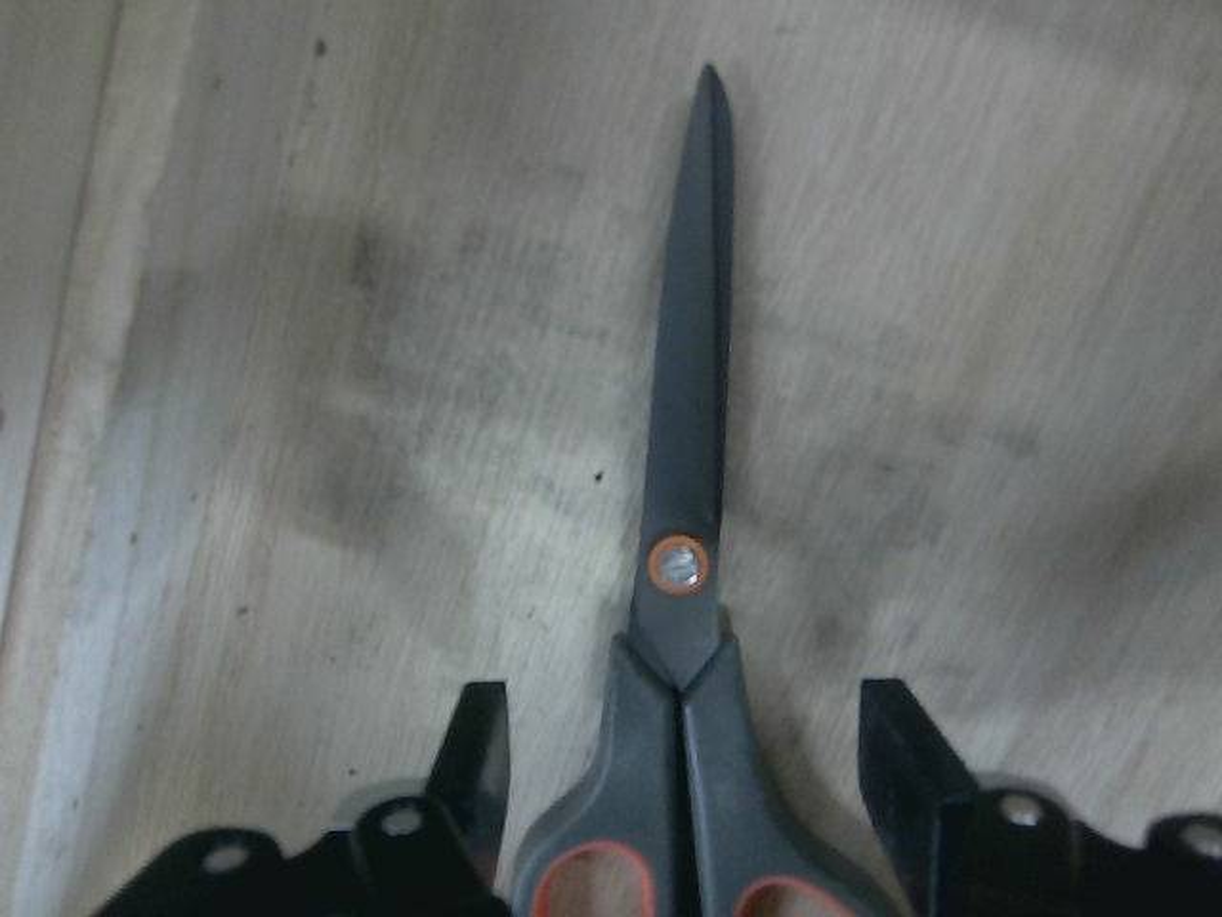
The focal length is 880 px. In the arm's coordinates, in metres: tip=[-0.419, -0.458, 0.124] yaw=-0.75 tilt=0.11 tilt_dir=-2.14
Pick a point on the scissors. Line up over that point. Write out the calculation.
Scissors: pixel (676, 793)
Where the gripper would land: (684, 778)
Offset right in the picture ≈ -0.002 m
Offset up in the picture ≈ 0.004 m
Picture right, in the arm's axes = (cos(yaw), sin(yaw)) = (cos(-0.75), sin(-0.75)) = (0.732, -0.682)
Picture up, in the arm's axes = (-sin(yaw), cos(yaw)) = (0.682, 0.732)
Move = offset right × picture right + offset up × picture up = -0.002 × (0.732, -0.682) + 0.004 × (0.682, 0.732) = (0.001, 0.004) m
Goal = tip + move = (-0.419, -0.458) + (0.001, 0.004) = (-0.418, -0.454) m
Length of the move = √(0.001² + 0.004²) = 0.004 m
Lined up before the move (within 0.02 m)? 0.004 < 0.02, so yes
